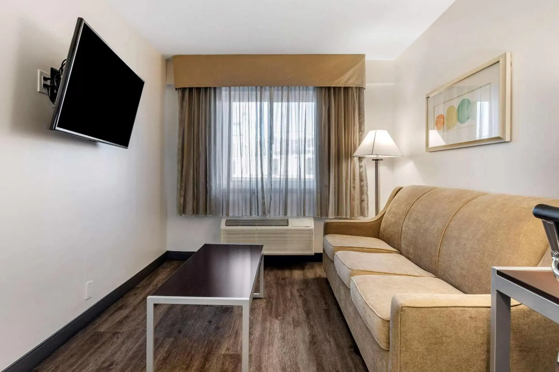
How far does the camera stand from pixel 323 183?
3754mm

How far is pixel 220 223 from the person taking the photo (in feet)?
12.7

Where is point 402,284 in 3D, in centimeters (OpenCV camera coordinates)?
(67, 54, 176)

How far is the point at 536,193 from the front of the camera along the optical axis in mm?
1761

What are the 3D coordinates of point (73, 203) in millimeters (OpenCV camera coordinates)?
(-1366, 114, 2055)

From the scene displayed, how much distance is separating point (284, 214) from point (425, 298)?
101 inches

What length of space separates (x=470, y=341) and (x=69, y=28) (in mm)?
2791

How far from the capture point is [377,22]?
290cm

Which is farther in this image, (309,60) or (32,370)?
(309,60)

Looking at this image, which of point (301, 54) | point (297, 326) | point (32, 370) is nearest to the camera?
point (32, 370)

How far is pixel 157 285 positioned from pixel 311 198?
1895 mm

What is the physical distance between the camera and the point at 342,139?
3724 millimetres

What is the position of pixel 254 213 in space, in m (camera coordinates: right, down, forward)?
(-0.30, 0.32, 3.76)

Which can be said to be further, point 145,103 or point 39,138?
point 145,103

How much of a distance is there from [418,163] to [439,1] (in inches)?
56.5

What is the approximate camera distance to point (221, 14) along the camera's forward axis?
8.86 ft

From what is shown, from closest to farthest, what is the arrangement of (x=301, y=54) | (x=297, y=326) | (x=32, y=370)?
(x=32, y=370) < (x=297, y=326) < (x=301, y=54)

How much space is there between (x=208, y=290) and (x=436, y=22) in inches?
114

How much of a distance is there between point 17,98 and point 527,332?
254cm

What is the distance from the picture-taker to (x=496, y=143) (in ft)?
6.75

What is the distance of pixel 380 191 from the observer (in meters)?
3.91

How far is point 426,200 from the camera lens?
255 cm

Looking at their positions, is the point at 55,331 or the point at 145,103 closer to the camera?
the point at 55,331
